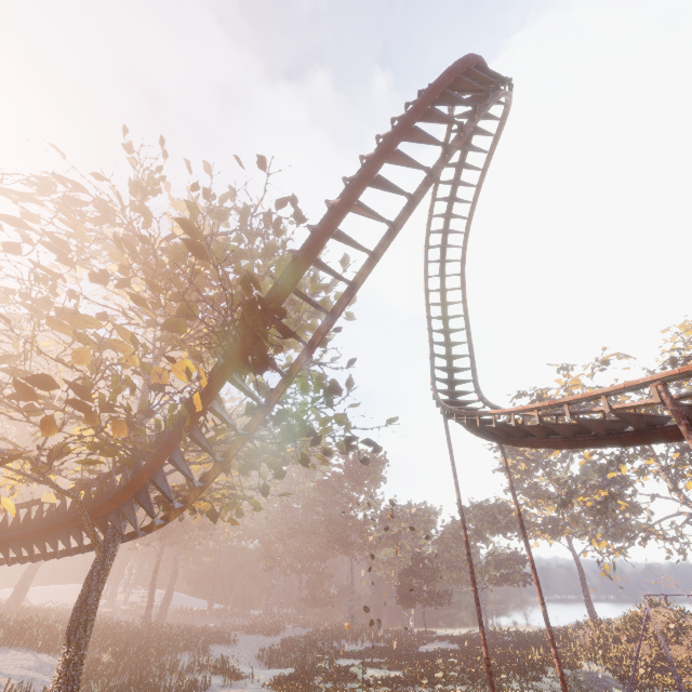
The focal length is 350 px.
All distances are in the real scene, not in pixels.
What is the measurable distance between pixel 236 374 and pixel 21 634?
34434mm

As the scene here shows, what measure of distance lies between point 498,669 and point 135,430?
104ft

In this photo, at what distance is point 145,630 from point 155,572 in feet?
32.9

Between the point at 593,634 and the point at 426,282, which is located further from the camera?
the point at 593,634

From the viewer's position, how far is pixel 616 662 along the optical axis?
1166 inches

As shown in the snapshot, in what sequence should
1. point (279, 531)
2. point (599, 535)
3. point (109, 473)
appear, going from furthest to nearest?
point (279, 531) → point (599, 535) → point (109, 473)

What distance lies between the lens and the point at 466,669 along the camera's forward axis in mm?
28016

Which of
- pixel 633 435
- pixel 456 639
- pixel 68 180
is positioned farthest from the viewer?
pixel 456 639

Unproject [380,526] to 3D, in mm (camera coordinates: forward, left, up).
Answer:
(63906, -6291, -33251)

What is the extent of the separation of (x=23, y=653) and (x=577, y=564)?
6764 cm

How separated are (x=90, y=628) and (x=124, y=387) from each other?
6545mm

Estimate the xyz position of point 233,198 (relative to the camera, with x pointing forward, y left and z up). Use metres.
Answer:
(18.02, 5.88, 7.68)

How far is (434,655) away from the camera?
106 ft

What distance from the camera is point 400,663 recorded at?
3042 cm

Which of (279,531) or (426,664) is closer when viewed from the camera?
(426,664)

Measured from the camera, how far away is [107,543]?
10117mm

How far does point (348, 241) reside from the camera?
28.0 ft

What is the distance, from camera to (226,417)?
8.65 metres

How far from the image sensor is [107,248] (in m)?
15.2

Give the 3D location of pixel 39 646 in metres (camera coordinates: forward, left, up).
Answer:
(25.30, 22.41, -21.94)

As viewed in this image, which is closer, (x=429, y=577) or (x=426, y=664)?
(x=426, y=664)

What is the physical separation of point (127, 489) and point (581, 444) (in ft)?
39.0

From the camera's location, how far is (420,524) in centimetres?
6662
